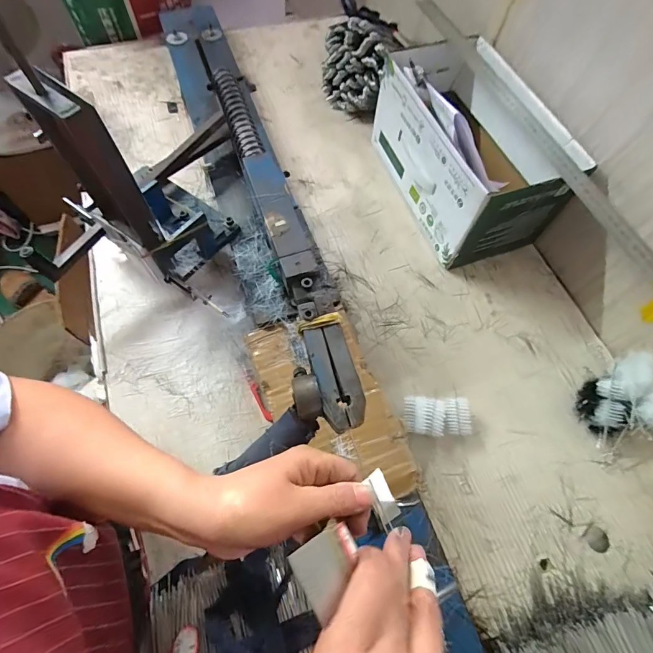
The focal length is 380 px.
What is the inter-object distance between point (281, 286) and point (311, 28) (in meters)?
0.639

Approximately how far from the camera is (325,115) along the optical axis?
66.5cm

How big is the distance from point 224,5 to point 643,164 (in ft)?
3.419

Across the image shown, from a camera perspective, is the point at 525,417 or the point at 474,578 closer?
the point at 474,578

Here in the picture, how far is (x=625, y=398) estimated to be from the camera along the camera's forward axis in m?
0.411

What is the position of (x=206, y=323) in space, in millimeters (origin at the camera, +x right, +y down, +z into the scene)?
(-149, -4, 473)

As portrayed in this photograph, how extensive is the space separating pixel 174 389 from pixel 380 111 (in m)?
0.490

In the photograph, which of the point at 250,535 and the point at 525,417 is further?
the point at 525,417

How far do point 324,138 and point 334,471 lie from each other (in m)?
0.557

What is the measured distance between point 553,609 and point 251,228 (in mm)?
507

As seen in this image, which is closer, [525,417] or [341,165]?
[525,417]

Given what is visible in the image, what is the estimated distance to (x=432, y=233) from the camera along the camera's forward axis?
1.747 feet

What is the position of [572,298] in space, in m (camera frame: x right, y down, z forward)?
(0.337, -0.039, 0.521)

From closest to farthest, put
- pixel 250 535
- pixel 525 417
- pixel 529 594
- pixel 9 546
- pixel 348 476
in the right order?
pixel 9 546, pixel 250 535, pixel 348 476, pixel 529 594, pixel 525 417

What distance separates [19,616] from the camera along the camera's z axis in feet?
0.604

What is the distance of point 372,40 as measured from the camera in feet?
1.881

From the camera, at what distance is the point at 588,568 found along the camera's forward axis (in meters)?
0.381

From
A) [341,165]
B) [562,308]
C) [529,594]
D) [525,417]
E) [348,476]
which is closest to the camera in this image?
[348,476]

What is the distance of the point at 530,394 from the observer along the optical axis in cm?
45.7

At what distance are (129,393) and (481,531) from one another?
414 mm

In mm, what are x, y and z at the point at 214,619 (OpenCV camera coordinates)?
(-89, 234, 305)

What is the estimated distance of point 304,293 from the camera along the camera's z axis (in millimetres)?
332

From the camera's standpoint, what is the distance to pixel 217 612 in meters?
0.305
